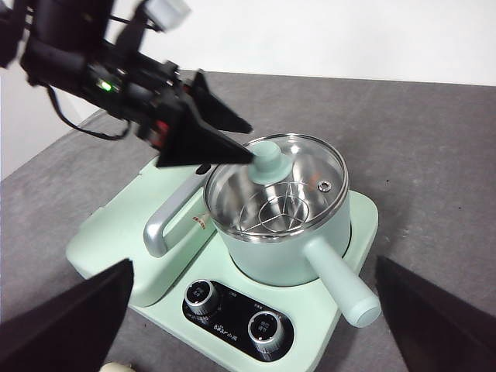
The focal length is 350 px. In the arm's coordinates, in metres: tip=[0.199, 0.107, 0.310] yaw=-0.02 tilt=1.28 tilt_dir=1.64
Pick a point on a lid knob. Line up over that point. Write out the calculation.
Lid knob: pixel (271, 167)
Where the gripper would land: below the picture
Gap right in the picture ~ -0.012 m
Gap up in the picture ~ 0.213 m
Picture right, in the arm's axes = (cos(yaw), sin(yaw)) = (cos(-0.02), sin(-0.02)) = (1.000, -0.020)
Picture up, in the arm's axes = (-sin(yaw), cos(yaw)) = (0.020, 1.000)
Move = gap right * picture right + gap up * picture up = -0.012 * (1.000, -0.020) + 0.213 * (0.020, 1.000) = (-0.008, 0.213) m
Target = tip + move = (0.199, 0.107) + (-0.008, 0.213) = (0.191, 0.320) m
Length of the move = sqrt((-0.008)**2 + 0.213**2) = 0.213 m
Lined up already (within 0.02 m)? 0.213 >= 0.02, so no
